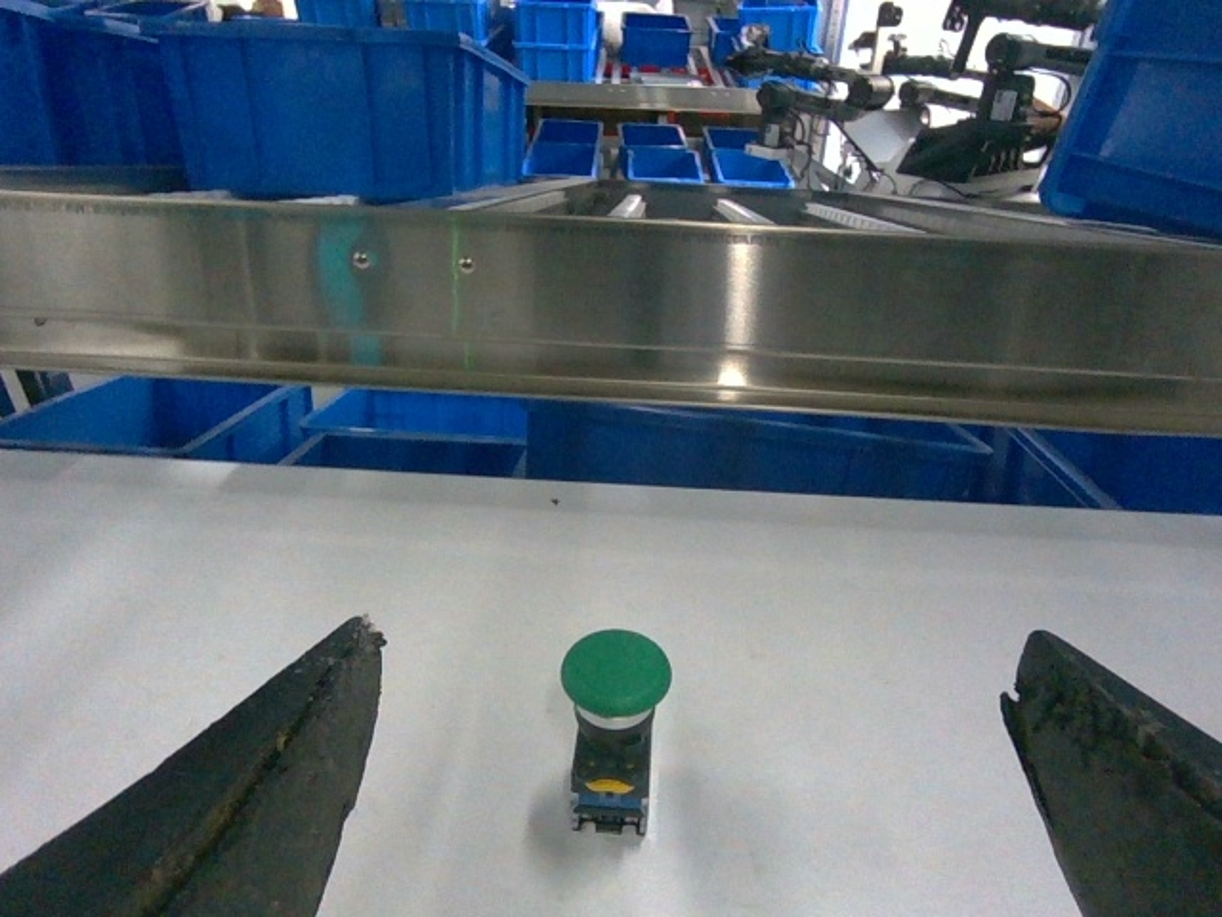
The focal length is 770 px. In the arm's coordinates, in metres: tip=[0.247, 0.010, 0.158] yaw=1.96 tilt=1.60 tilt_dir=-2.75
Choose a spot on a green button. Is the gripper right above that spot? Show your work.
Green button: at (615, 751)
Spot straight below the gripper: below the image
Gap right in the image: about -0.010 m
Gap up in the image: about 0.101 m
Image right, in the arm's axes = (cos(yaw), sin(yaw)) = (cos(1.96), sin(1.96)) = (-0.379, 0.925)
Image up, in the arm's axes = (-sin(yaw), cos(yaw)) = (-0.925, -0.379)
Move = gap right * image right + gap up * image up = -0.010 * (-0.379, 0.925) + 0.101 * (-0.925, -0.379) = (-0.090, -0.048) m
Goal = tip + move = (0.247, 0.010) + (-0.090, -0.048) = (0.157, -0.038) m
Distance to move = sqrt((-0.090)^2 + (-0.048)^2) = 0.102 m
Lined up (within 0.02 m)? 0.102 >= 0.02, so no
